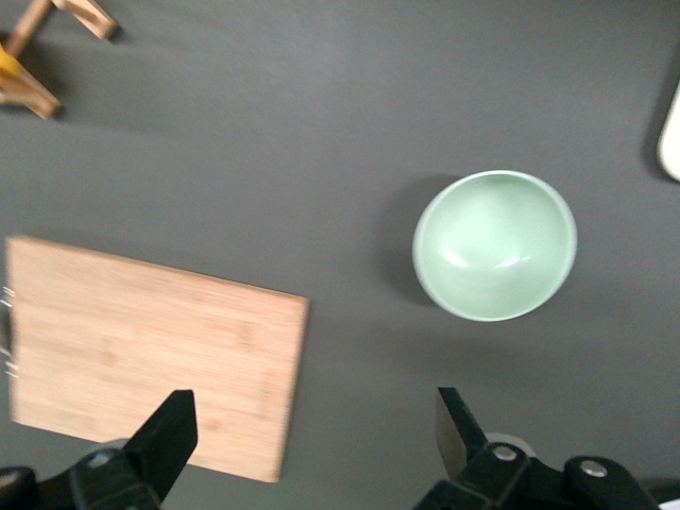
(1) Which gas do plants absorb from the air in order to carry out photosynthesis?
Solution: Plants absorb carbon dioxide from the air for photosynthesis.
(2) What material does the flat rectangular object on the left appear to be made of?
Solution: It appears to be made of light-coloured wood or bamboo.
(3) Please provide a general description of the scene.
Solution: A plain grey surface holds a light wooden board at the lower left and an empty pale green bowl to the right of centre. A wooden object with a yellow part is partly visible in the upper left corner, and part of a white object appears at the right edge. Black mechanical gripper parts extend into view along the bottom.
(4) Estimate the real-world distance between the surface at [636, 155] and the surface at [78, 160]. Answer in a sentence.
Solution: The real-world distance between the surface at [636, 155] and the surface at [78, 160] is approximately 552 millimetres.
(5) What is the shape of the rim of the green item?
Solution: Round.
